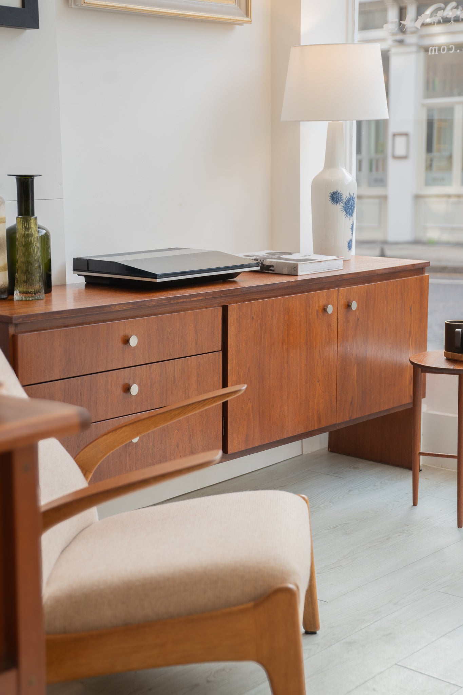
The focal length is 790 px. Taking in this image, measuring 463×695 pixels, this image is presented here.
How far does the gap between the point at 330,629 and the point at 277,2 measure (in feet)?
7.14

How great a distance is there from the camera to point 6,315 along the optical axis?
1697 millimetres

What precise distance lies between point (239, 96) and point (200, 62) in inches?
8.5

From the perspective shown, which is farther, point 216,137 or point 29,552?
point 216,137

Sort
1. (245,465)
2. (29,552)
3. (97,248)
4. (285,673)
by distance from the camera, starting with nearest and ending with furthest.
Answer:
(29,552), (285,673), (97,248), (245,465)

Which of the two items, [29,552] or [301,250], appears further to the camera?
[301,250]

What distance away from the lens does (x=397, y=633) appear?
1.83 metres

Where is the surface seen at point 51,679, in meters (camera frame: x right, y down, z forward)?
(-0.29, 0.53, 1.25)

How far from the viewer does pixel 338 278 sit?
244 cm

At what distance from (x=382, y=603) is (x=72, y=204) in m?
1.42

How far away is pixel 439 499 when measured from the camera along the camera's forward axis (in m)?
2.68

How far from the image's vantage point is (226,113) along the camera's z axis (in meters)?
2.77

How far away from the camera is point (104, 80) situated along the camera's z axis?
2.39 meters

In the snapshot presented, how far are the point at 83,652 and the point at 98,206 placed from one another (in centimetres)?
150

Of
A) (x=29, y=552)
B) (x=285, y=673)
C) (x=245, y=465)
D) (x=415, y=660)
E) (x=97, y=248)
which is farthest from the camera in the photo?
(x=245, y=465)

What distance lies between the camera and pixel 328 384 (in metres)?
2.45

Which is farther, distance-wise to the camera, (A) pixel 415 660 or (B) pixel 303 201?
(B) pixel 303 201

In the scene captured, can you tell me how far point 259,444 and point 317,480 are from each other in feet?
2.20

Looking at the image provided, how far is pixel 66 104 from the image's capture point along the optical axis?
230cm

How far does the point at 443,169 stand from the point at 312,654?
1.89 metres

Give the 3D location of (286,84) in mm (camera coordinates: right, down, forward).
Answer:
(187, -887, 2654)

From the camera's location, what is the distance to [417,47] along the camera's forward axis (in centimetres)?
294

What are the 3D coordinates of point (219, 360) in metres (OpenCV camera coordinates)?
(-0.03, 0.04, 2.15)
